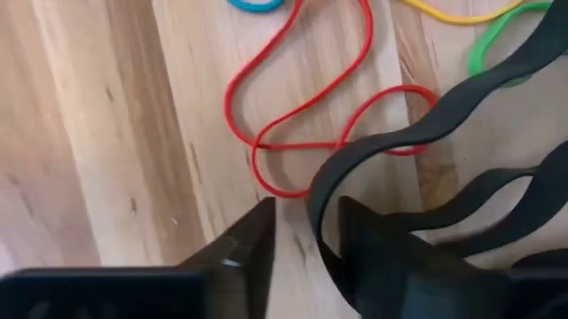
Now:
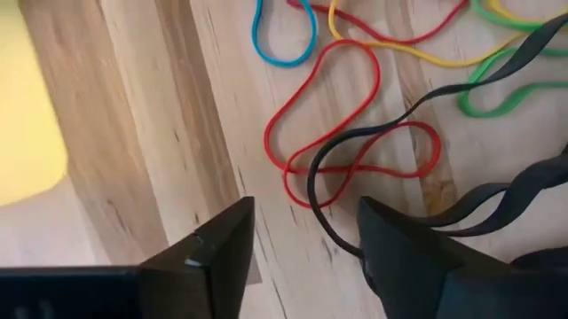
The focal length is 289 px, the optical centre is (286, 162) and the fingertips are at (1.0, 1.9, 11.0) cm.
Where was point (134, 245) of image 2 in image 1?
[47, 239]
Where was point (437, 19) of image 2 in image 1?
out of view
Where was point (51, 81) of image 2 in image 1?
out of view
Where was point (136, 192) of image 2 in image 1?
[51, 169]
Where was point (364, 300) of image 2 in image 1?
[341, 309]
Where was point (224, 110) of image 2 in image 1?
[175, 64]
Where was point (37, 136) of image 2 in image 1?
out of view
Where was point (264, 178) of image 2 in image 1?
[224, 155]
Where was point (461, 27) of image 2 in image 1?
out of view
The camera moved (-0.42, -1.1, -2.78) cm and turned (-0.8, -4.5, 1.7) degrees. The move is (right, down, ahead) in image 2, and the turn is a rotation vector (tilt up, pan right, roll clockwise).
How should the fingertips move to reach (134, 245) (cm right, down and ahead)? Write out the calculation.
Same point in image 1: (47, 239)
Lens distortion: small
Corrected for the turn = (47, 239) rotated by (0.8, 4.5, -1.7) degrees = (86, 237)
Parallax in x = 86 - 134 = -48 px
Pixels from centre = 86 - 286 = -200 px
Depth = (focal length * move right - pixels from centre * move ahead) / parallax = (289 * (-0.42) - (-200) * (-2.78)) / (-48) = (-121.38 - 556) / (-48) = -677.38 / (-48) = 14.1 cm
Right of the camera = (x - centre x) * depth / focal length = (134 - 286) * 14.1 / 289 = -7.4 cm
Down from the camera = (y - centre y) * depth / focal length = (245 - 162) * 14.1 / 289 = 4.0 cm
From the fingertips = (right, down, depth) - fingertips = (-7.4, 4.0, 14.1) - (1.0, 1.9, 11.0) = (-8.4, 2.1, 3.1) cm
Is that point where the fingertips would close? no
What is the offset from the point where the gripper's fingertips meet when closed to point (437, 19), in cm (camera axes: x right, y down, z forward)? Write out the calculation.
Same point in image 1: out of view, so can't triangulate
Depth by eye: about 12.1 cm
Right of the camera = (x - centre x) * depth / focal length = (437 - 286) * 12.1 / 289 = 6.3 cm
Down from the camera = (y - centre y) * depth / focal length = (19 - 162) * 12.1 / 289 = -6.0 cm
From the fingertips = (right, down, depth) - fingertips = (6.3, -6.0, 12.1) - (1.0, 1.9, 11.0) = (5.3, -7.9, 1.1) cm
Is that point where the fingertips would close? no
